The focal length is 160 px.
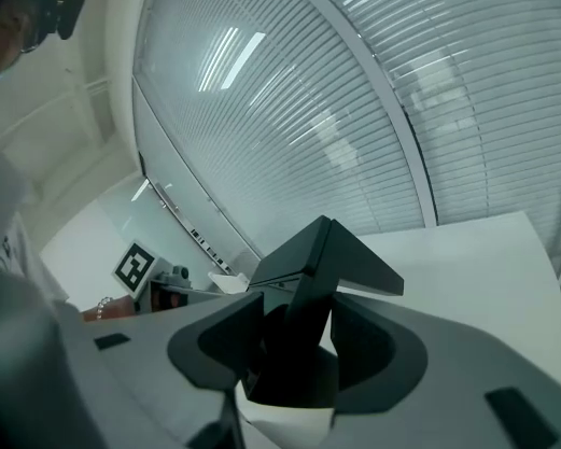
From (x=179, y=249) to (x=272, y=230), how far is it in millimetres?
2454

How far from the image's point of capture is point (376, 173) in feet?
1.265

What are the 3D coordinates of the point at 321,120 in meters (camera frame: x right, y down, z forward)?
(0.105, -0.284, 0.382)

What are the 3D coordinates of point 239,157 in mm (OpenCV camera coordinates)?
(-180, -284, 666)

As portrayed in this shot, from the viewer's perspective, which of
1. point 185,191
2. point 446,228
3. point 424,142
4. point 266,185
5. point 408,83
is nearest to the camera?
point 408,83

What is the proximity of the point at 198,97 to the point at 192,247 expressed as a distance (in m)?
2.642

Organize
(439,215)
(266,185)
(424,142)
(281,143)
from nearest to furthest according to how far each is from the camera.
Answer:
1. (424,142)
2. (439,215)
3. (281,143)
4. (266,185)

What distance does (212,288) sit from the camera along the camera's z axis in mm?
2847

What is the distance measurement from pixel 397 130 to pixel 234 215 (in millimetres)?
953

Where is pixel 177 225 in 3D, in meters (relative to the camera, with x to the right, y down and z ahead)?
(-1.783, 0.029, 2.620)

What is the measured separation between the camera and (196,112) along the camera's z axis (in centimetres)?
63.6

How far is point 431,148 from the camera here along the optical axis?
255 mm

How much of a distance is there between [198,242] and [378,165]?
3.004m

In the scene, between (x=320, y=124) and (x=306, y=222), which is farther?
(x=306, y=222)

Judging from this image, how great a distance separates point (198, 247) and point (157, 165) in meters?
1.729

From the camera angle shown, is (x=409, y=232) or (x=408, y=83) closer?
(x=408, y=83)

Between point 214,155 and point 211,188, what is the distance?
279 mm

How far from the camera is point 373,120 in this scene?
1.004ft

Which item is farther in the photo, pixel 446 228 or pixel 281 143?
pixel 281 143

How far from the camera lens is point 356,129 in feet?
1.132

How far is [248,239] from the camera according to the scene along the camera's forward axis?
1.138 meters

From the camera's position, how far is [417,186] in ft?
0.990

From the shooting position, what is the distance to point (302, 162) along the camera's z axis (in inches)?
19.95
